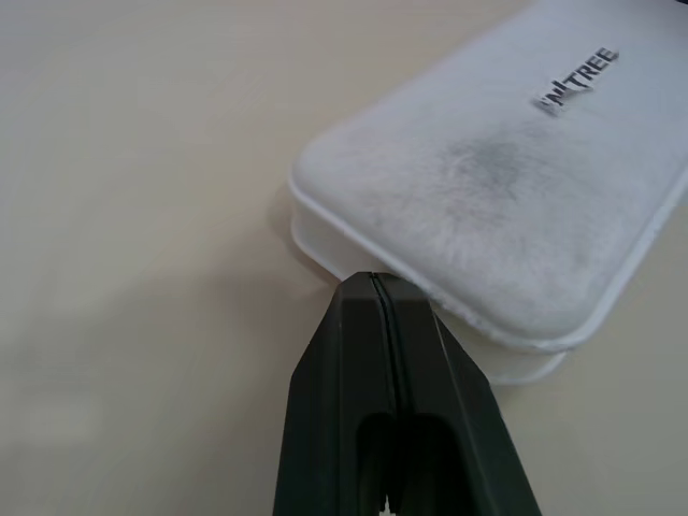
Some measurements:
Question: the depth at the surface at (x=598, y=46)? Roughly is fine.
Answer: Approx. 15 centimetres

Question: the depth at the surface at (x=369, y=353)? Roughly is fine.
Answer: Approx. 6 centimetres

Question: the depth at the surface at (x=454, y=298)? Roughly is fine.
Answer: Approx. 9 centimetres

